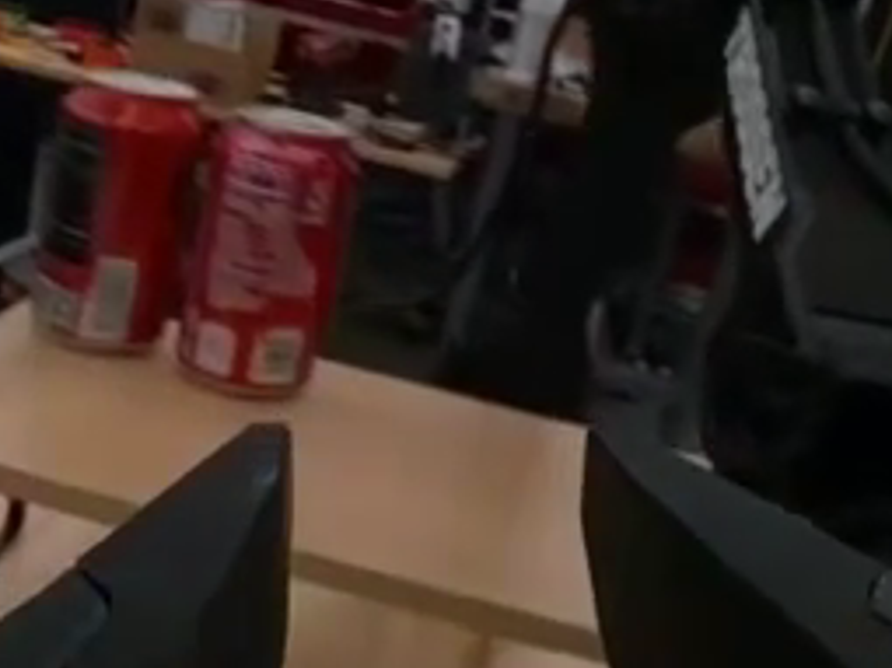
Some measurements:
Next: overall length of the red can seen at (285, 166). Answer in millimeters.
Approximately 125 millimeters.
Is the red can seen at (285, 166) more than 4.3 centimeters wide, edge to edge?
Yes.
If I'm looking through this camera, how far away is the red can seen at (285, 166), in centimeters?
Approximately 47.7 centimeters.
